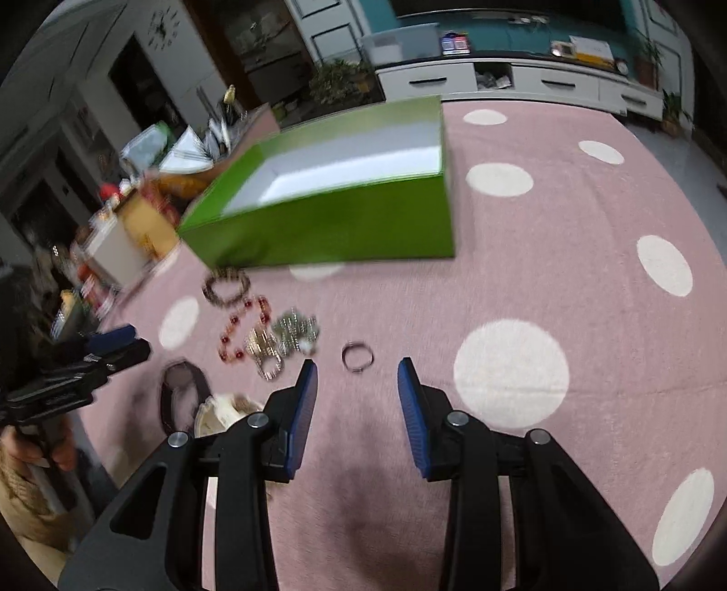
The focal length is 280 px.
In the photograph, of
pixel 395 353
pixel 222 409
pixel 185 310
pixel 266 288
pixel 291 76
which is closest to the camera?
pixel 222 409

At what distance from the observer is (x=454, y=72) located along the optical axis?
3.888ft

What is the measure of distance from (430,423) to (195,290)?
0.318m

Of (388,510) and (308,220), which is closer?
(388,510)

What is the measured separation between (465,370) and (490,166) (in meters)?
0.231

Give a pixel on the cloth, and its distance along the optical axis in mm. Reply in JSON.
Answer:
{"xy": [568, 273], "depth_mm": 162}

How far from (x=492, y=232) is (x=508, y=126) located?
0.817 feet

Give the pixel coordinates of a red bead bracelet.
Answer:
(243, 330)

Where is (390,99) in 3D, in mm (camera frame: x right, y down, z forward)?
(199, -1256, 1472)

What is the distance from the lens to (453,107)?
0.396 meters

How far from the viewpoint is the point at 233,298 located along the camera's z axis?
0.835 ft

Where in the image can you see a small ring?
[358,356]

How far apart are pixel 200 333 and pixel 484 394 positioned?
0.845ft

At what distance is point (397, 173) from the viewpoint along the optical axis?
0.983ft

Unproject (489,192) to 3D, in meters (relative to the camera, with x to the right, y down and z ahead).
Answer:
(0.126, -0.099, 0.237)

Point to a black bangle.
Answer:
(182, 396)

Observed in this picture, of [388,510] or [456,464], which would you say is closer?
[456,464]

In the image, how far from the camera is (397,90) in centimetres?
139.6

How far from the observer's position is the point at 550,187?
0.217 meters

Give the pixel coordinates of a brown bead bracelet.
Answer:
(226,287)

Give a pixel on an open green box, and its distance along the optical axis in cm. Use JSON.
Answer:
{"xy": [336, 227], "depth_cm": 20.4}

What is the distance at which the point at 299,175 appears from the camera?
0.386m

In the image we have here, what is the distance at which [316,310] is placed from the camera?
0.715 feet
